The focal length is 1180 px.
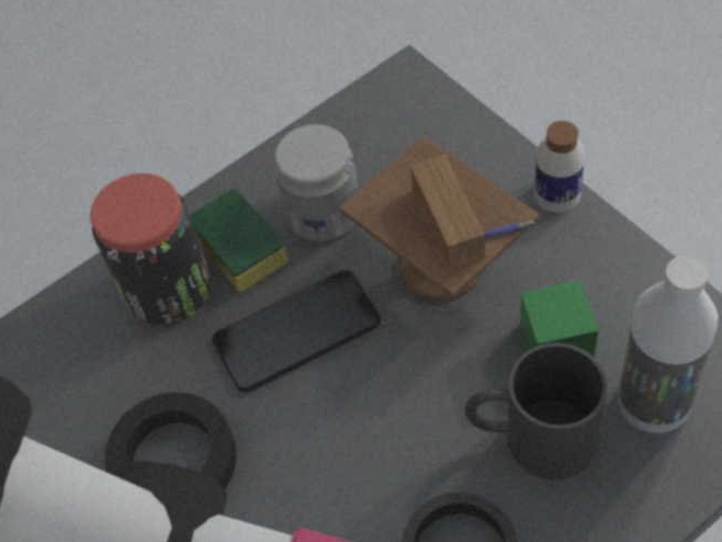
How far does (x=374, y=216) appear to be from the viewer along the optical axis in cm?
107.6

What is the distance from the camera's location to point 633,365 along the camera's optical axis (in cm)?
96.8

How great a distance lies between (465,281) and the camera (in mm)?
1028

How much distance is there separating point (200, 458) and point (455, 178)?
13.35 inches

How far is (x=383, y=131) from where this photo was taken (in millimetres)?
1251

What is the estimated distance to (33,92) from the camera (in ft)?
8.69

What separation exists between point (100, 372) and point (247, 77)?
1.59m

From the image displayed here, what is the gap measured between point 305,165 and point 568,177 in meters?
0.25

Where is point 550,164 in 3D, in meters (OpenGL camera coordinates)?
(0.180, 0.101, -1.118)

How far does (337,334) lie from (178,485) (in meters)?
0.49

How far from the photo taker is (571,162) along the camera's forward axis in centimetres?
111.5

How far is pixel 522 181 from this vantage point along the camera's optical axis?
1197mm

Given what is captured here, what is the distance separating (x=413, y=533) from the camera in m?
0.97

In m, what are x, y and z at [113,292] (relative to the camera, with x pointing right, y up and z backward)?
(-0.245, -0.021, -1.166)

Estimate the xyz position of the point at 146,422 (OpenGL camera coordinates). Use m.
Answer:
(-0.193, -0.137, -1.059)

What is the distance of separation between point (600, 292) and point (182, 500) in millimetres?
599

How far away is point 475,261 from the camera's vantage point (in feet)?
3.41

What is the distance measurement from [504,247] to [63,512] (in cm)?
58.1
